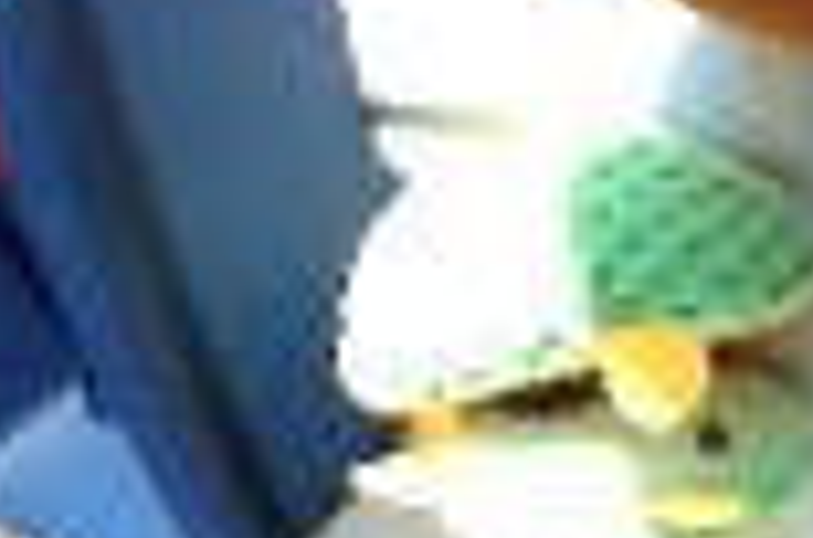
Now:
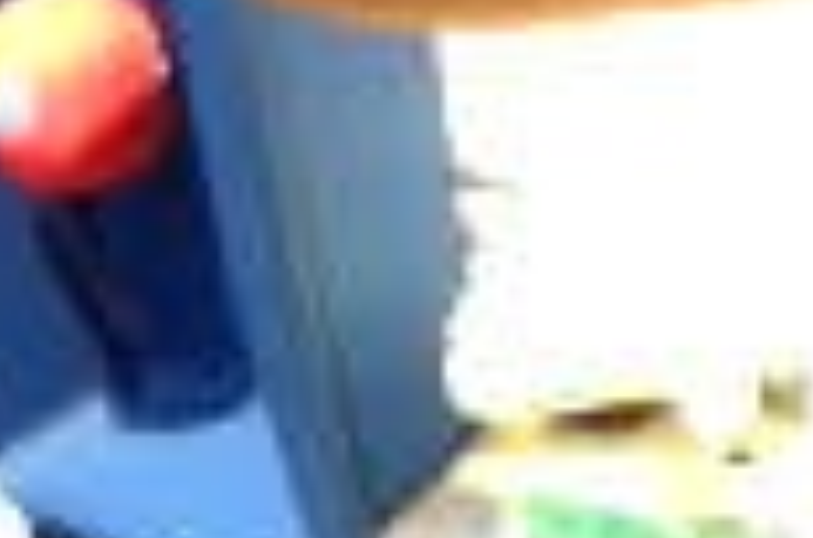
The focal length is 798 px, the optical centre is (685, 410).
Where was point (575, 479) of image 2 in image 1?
[511, 494]
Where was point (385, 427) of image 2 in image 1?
[292, 422]
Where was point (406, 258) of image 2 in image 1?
[301, 218]
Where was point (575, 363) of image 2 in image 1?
[471, 341]
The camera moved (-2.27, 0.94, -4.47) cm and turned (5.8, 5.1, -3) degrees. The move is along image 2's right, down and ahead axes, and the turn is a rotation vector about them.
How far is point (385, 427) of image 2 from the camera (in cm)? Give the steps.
In image 1: (292, 422)
Lens distortion: too large to triangulate
Depth by eye ≈ 19.9 cm
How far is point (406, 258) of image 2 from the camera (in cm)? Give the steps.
In image 1: (301, 218)
Lens distortion: too large to triangulate
Depth by eye ≈ 20.2 cm
